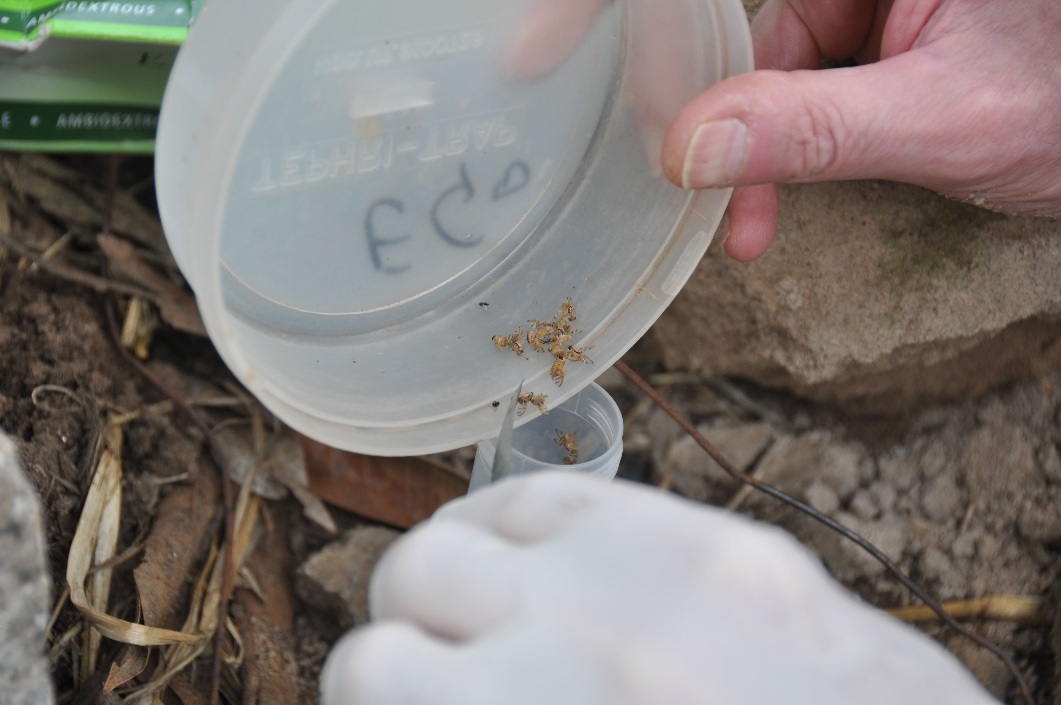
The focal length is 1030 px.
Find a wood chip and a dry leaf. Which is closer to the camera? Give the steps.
Wood chip: pixel (379, 483), depth: about 26.5 cm
Dry leaf: pixel (104, 546), depth: about 23.0 cm
Comparison: 23.0 < 26.5
Closer to the camera: dry leaf
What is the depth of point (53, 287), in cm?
25.5
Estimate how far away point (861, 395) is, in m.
0.286
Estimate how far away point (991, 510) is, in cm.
27.1
